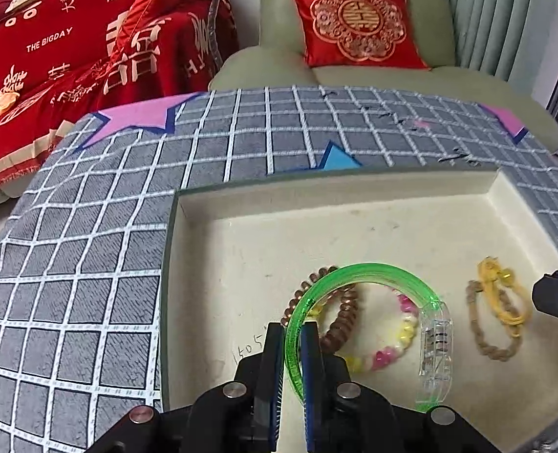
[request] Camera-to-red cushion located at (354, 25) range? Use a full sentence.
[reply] The range from the camera to the red cushion located at (354, 25) is 75.9 centimetres.
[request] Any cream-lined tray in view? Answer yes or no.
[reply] Yes
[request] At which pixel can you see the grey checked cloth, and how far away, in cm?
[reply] (71, 311), 17.6 centimetres
